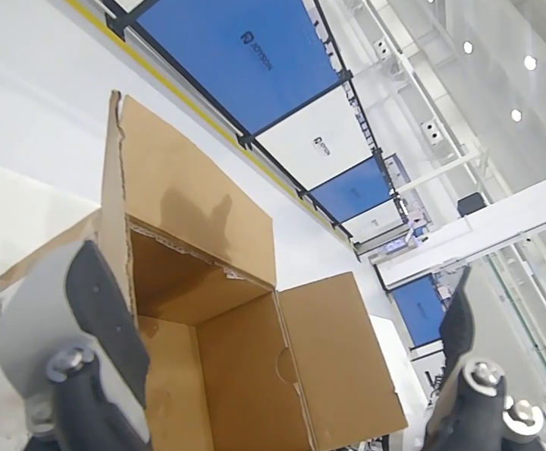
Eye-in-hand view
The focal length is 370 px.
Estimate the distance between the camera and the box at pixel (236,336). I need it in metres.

about 0.54 m

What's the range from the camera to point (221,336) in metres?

about 0.55 m

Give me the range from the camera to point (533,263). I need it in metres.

about 6.46 m

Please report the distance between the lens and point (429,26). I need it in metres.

about 7.27 m

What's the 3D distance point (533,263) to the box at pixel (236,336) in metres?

about 7.68 m

